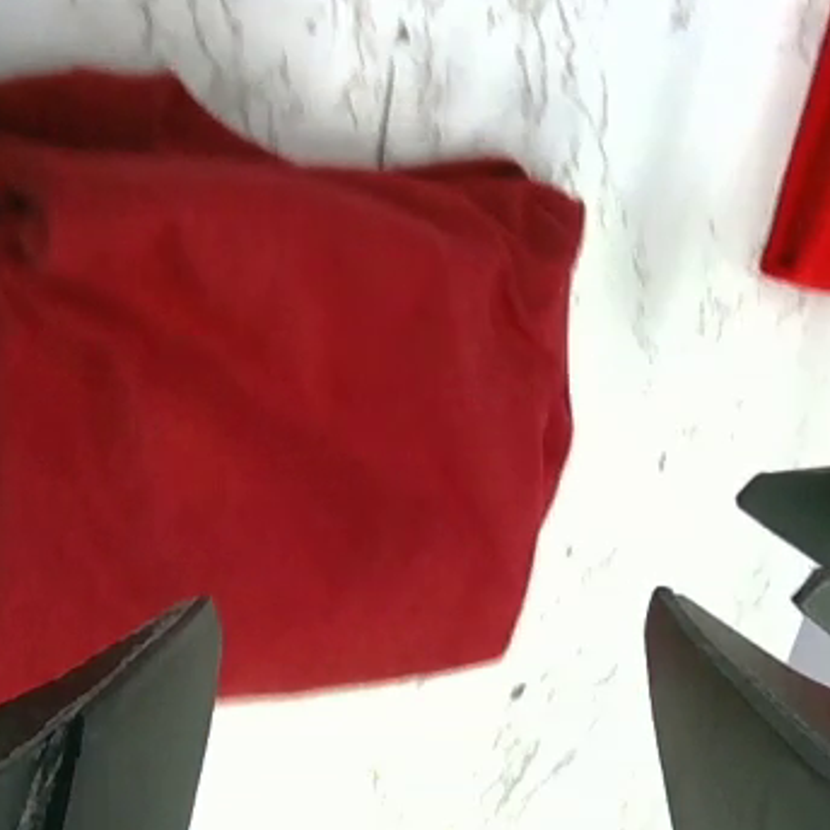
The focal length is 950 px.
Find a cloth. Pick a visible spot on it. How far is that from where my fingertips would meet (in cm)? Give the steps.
Where the fingertips would meet: at (427, 611), depth ≈ 14.9 cm
Cloth: at (165, 363), depth ≈ 25.4 cm
Ahead = object depth - fingertip depth = 25.4 - 14.9 = 10.5 cm
Right of the fingertips ≈ -7.2 cm
Down from the fingertips ≈ -5.4 cm
Total distance = sqrt(ahead^2 + right^2 + down^2) = sqrt(10.5^2 + (-7.2)^2 + (-5.4)^2) = 13.8 cm
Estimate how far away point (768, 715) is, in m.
0.093
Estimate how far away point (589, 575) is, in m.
0.527
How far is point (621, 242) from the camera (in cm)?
43.6
